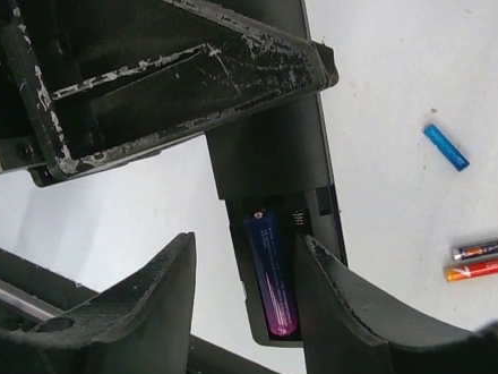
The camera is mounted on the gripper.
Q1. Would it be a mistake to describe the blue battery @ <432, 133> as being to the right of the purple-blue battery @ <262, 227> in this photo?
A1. no

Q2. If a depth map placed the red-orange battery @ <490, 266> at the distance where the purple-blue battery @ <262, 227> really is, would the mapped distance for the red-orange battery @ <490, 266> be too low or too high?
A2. too low

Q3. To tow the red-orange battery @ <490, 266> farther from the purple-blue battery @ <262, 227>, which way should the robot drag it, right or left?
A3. right

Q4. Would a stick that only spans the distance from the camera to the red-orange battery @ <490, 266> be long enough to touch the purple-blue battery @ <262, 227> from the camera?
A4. yes

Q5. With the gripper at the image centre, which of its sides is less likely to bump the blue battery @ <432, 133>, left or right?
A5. left

